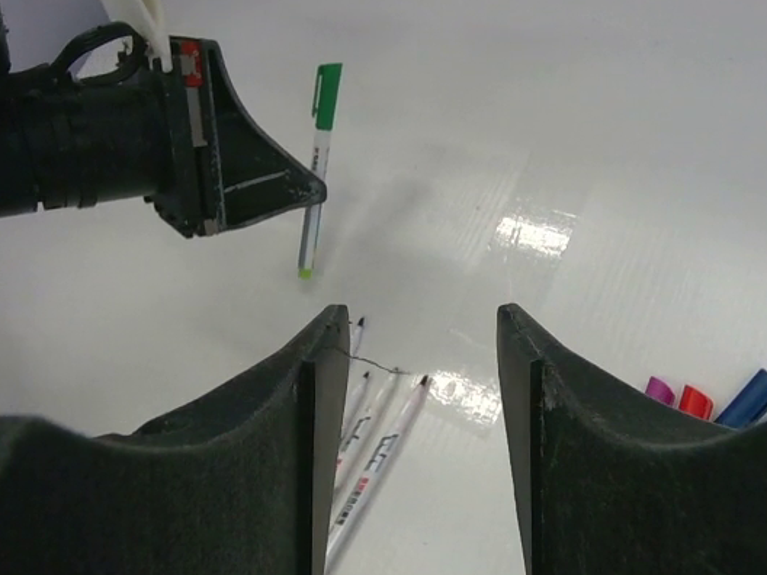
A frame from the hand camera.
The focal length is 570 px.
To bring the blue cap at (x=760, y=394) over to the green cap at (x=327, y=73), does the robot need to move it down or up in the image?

up

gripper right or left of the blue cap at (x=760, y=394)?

left

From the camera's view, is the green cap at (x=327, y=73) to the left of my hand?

yes

